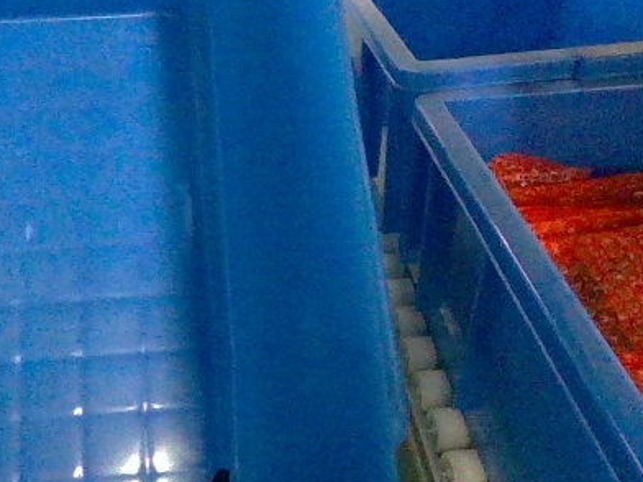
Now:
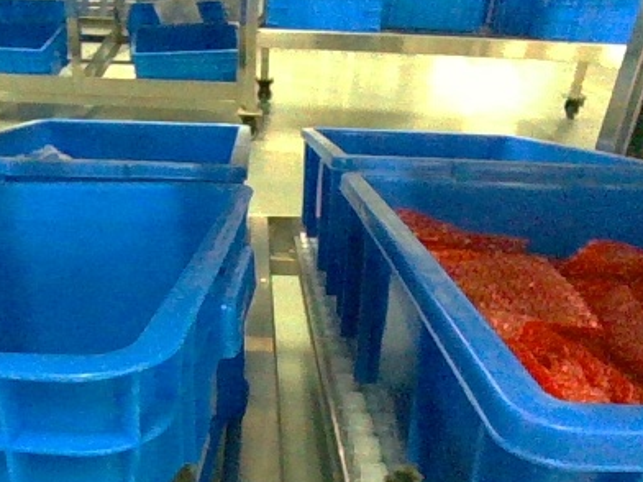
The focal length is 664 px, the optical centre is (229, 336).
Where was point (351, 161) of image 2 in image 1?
[427, 75]
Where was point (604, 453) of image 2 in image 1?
out of view
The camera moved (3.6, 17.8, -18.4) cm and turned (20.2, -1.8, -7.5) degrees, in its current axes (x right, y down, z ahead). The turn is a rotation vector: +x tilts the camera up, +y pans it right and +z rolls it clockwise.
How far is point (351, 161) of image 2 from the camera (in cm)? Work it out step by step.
Match in image 1: (427, 75)
Lens distortion: small
With the camera's turn undone = (427, 75) rotated by (-20.2, 1.8, 7.5) degrees = (453, 347)
Shift in y = 347 − 161 = 186 px
Pixels from centre = 347 − 336 = 11 px
Depth = (focal length × move down − pixels from centre × move ahead) ÷ shift = (664 × 17.8 − 11 × (-18.4)) ÷ 186 = (11819.2 − (-202.4)) ÷ 186 = 12021.6 ÷ 186 = 64.6 cm
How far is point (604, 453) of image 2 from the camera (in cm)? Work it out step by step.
Match in image 1: out of view, so can't triangulate
Estimated depth ≈ 19.4 cm
